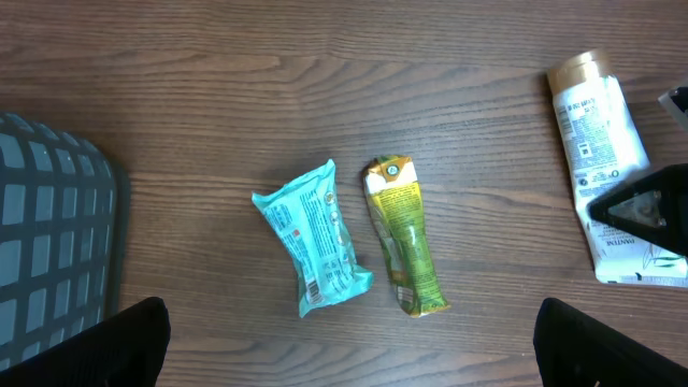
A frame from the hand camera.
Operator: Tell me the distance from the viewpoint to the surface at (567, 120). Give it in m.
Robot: 0.324
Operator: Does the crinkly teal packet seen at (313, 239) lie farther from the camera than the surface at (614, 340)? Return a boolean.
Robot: true
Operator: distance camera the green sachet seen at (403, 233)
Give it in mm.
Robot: 285
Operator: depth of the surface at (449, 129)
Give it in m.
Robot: 0.344
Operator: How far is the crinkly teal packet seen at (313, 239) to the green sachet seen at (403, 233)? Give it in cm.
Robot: 8.2
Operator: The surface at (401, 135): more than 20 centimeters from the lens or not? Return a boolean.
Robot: true
